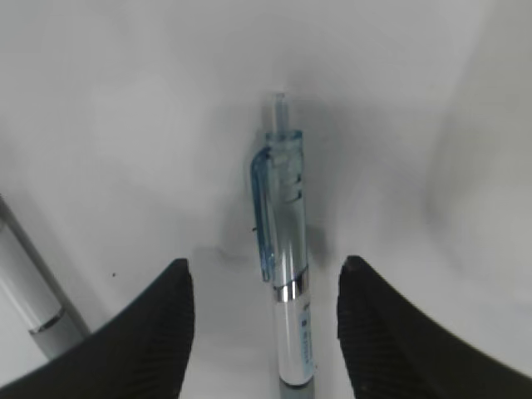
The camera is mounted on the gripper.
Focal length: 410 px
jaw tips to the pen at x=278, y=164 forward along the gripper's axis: 0.8 centimeters.
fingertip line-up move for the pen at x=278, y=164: Right 0.4 centimeters and up 3.1 centimeters.
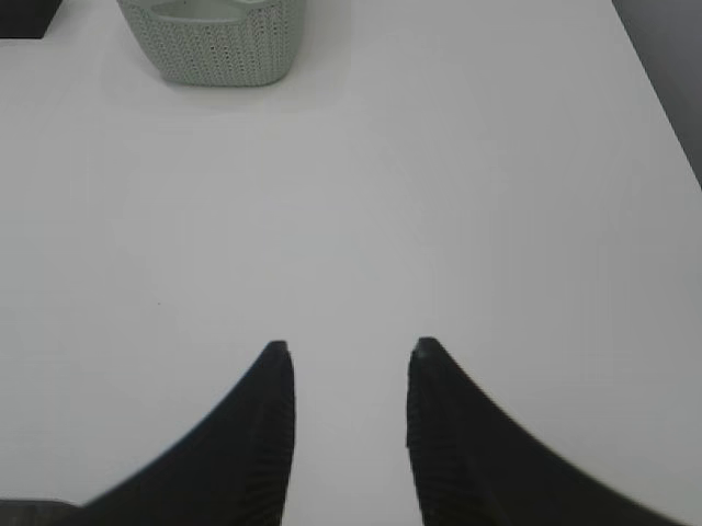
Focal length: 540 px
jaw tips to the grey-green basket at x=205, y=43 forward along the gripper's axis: 37.9 centimeters.
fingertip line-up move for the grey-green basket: Left 11.0 centimeters and up 3.8 centimeters.
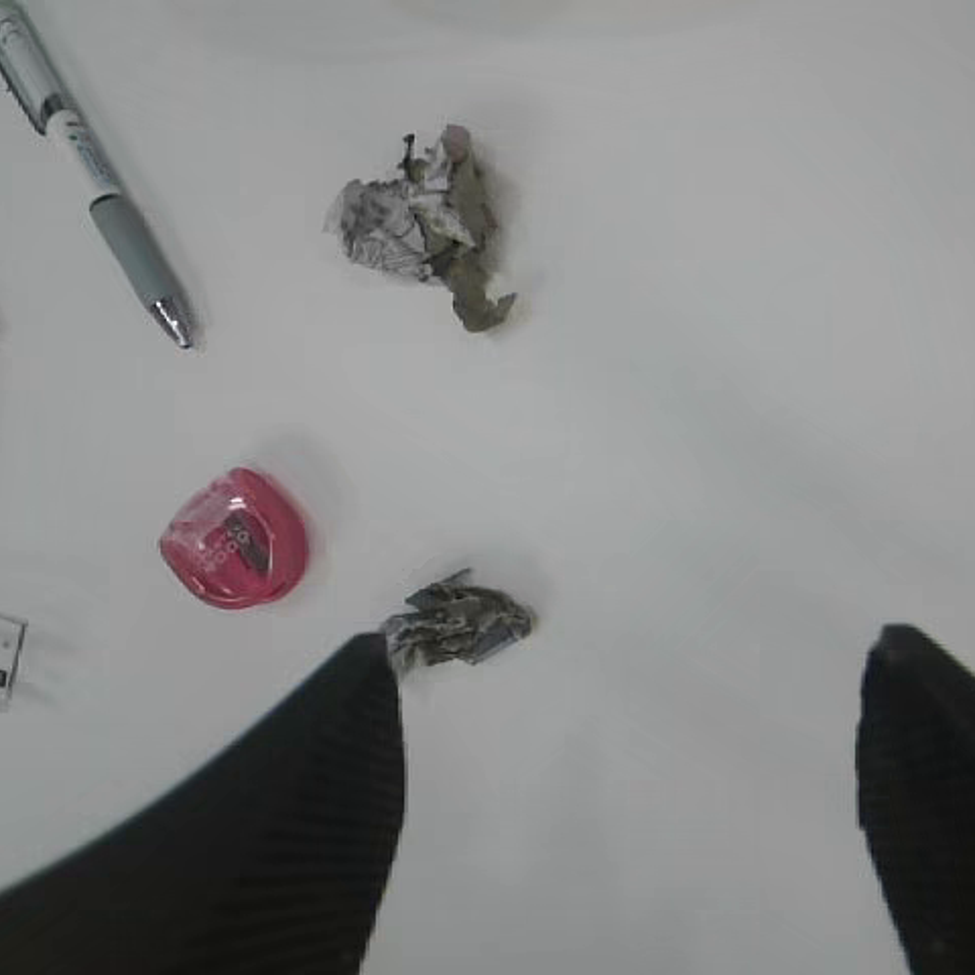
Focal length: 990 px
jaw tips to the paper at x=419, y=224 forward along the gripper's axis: 21.9 centimeters.
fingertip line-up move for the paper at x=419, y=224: Left 6.1 centimeters and up 0.7 centimeters.
